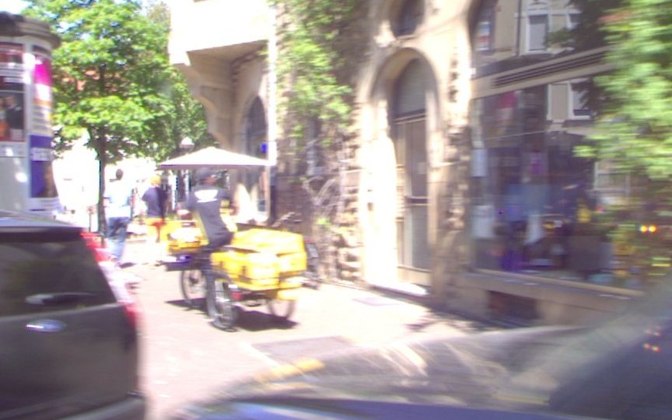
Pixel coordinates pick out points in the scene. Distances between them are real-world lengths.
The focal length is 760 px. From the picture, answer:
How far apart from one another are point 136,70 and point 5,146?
14879 mm

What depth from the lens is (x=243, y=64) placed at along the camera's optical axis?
1659 cm

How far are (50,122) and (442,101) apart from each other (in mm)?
6429

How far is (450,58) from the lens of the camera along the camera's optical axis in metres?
9.14

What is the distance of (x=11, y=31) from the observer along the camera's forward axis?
37.6 ft

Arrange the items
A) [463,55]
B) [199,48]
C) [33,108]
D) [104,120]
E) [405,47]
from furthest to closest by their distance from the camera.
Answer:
[104,120], [199,48], [33,108], [405,47], [463,55]

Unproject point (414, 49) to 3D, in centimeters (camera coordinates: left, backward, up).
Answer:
(-103, -1003, 203)

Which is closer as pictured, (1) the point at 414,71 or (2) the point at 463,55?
(2) the point at 463,55

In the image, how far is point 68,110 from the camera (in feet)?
72.4

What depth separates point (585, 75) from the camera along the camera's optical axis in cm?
719

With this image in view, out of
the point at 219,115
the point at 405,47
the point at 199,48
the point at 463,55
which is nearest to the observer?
the point at 463,55

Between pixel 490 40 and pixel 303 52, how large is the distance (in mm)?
3310

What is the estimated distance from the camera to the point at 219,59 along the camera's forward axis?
55.1 ft

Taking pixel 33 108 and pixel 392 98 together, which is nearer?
pixel 392 98

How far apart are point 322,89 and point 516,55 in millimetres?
2902

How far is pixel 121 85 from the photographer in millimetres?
26317

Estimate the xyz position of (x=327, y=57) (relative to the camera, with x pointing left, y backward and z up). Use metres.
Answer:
(0.13, -11.62, 2.22)

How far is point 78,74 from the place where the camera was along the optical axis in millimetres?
21898

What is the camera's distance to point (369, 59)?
435 inches

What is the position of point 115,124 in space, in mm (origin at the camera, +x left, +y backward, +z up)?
(6241, -21610, 2350)

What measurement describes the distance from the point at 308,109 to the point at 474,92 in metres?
3.28

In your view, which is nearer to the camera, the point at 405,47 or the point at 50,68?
the point at 405,47

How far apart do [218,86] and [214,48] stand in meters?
1.32
